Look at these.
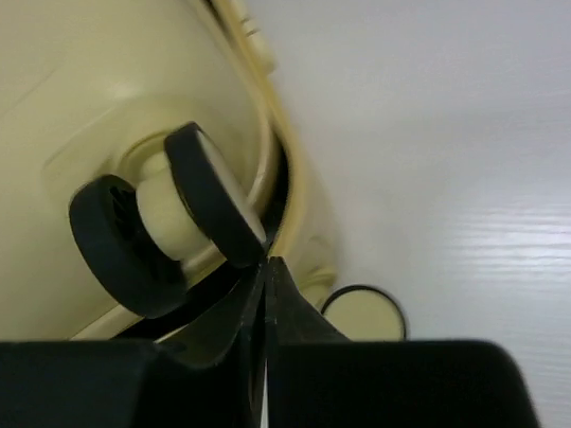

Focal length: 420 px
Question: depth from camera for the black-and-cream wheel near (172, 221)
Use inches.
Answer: 5 in

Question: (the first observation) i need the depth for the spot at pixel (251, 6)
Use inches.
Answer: 18 in

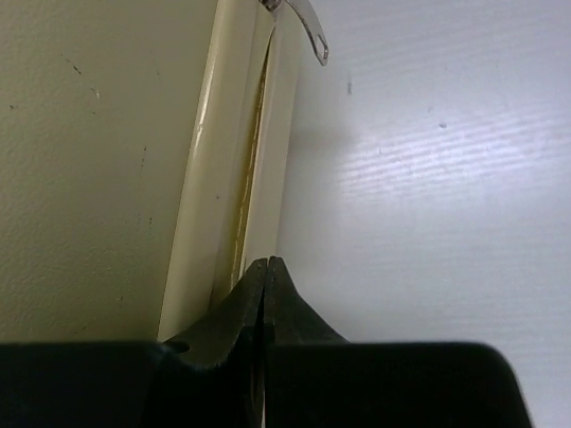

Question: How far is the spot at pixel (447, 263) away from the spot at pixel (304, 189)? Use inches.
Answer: 3 in

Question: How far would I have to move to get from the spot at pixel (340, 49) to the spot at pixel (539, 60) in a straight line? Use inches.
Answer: 4 in

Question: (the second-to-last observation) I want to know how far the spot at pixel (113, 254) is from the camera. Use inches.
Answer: 5 in

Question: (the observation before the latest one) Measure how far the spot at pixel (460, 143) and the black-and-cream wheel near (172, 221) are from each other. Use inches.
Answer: 10 in

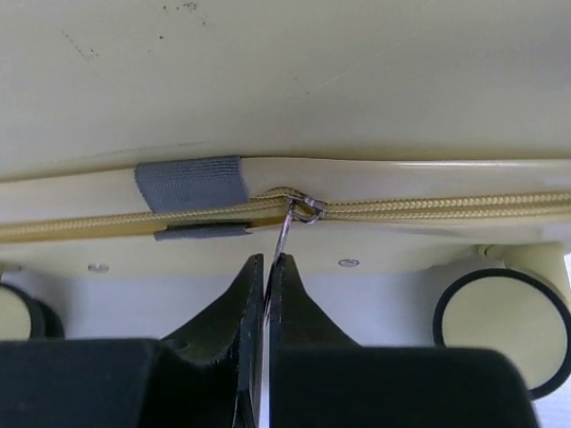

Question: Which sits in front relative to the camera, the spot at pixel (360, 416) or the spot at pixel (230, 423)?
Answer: the spot at pixel (360, 416)

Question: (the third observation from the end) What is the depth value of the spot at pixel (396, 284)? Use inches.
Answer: 12 in

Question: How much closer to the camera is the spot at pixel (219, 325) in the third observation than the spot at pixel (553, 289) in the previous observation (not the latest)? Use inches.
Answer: 5 in

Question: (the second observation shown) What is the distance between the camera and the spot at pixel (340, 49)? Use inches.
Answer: 10 in

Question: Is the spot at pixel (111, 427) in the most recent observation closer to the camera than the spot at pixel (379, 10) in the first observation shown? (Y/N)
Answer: Y

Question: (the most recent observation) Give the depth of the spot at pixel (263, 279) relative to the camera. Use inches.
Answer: 5 in

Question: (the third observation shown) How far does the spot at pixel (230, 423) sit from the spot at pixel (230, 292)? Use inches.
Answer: 2 in

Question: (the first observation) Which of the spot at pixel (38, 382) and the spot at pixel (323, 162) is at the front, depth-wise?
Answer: the spot at pixel (38, 382)

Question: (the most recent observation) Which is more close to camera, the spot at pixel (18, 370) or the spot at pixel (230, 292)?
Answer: the spot at pixel (18, 370)

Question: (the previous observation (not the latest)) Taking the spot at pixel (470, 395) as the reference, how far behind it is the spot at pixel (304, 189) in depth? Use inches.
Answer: 8 in

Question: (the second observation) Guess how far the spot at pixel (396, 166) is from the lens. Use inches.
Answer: 9 in

